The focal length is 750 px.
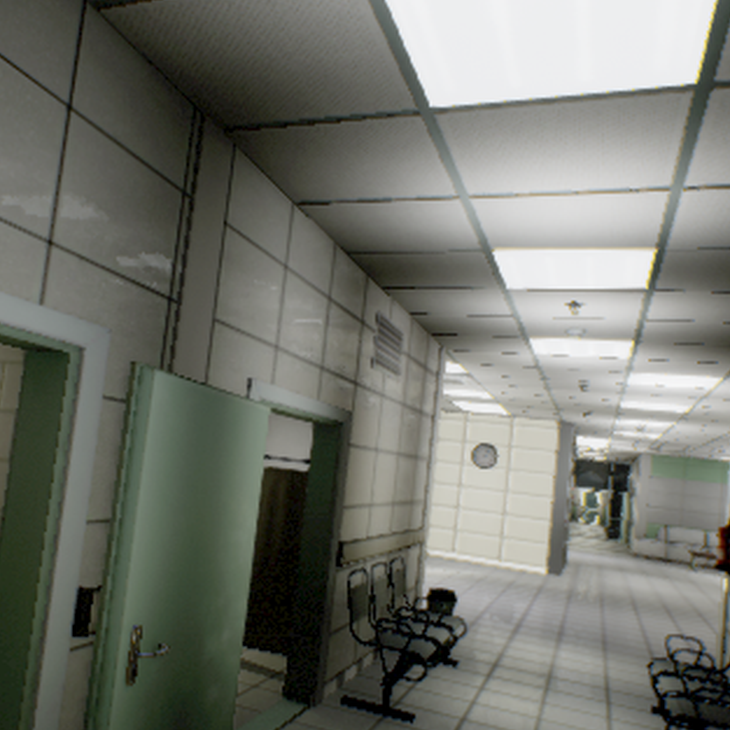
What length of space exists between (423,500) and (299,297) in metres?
4.58

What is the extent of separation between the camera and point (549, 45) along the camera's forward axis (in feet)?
9.05

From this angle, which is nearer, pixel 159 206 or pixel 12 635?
pixel 12 635

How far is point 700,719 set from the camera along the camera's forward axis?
497cm

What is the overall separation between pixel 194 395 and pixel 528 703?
15.5 ft

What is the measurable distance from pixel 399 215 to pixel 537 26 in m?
1.98

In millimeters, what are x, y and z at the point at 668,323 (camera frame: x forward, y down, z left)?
(6821, -332, -2473)

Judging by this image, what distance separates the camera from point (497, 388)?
1243 centimetres

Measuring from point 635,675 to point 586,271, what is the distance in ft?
15.7

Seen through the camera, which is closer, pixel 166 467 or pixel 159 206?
pixel 166 467

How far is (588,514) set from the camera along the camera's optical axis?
4853cm

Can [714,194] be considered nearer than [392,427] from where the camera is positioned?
Yes

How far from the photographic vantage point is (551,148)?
3564mm

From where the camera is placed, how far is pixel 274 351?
4370 mm

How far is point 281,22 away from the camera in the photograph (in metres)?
2.66

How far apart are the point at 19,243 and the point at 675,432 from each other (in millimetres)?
16558

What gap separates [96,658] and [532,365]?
7.86 meters

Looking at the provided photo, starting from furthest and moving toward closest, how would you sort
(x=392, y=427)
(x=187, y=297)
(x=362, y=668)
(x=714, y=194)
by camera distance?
1. (x=392, y=427)
2. (x=362, y=668)
3. (x=714, y=194)
4. (x=187, y=297)

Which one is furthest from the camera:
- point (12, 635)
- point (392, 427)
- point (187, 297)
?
point (392, 427)

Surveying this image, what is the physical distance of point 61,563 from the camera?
100 inches

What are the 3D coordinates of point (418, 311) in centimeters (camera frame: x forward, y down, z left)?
(720, -49, -44)

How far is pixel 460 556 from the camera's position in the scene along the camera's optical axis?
17.2m

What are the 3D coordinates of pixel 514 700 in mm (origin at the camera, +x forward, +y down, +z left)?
(6393, 2817, -1193)
